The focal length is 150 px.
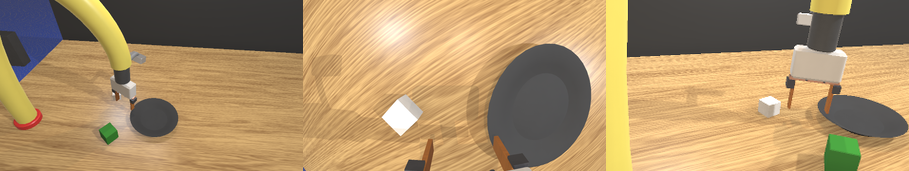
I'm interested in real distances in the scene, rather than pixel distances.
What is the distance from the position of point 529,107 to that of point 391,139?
210mm

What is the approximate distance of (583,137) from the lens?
0.651 feet

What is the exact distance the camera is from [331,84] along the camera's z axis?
19.1 centimetres

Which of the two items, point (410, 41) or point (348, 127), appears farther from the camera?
point (348, 127)

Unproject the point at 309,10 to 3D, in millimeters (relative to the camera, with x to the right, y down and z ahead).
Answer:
(-309, -160, 169)

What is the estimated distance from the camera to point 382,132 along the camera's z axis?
0.657 feet

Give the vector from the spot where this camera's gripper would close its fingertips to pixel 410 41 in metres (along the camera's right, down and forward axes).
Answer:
(-0.069, -0.128, 0.016)

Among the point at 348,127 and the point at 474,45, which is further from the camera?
the point at 348,127

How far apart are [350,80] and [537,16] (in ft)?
0.98

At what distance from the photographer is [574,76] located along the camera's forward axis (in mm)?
169

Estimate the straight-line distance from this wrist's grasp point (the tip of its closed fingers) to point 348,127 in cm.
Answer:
20.0

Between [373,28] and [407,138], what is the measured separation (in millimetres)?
170

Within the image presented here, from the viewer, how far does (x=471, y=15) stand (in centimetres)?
17.4

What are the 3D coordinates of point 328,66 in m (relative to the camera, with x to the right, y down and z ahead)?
(-0.218, -0.034, 0.186)

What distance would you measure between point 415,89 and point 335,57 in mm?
155

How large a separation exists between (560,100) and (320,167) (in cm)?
55.3

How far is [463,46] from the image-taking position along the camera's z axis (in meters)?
0.18

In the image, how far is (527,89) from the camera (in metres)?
0.18

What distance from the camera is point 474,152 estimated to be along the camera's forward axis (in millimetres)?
202

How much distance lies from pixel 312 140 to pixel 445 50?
14.61 inches

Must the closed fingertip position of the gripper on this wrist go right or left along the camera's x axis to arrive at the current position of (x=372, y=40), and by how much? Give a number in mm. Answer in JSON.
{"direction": "left", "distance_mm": 128}

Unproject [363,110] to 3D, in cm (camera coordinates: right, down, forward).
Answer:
(-14.2, 4.0, 19.6)

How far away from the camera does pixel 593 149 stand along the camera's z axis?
20.4 centimetres
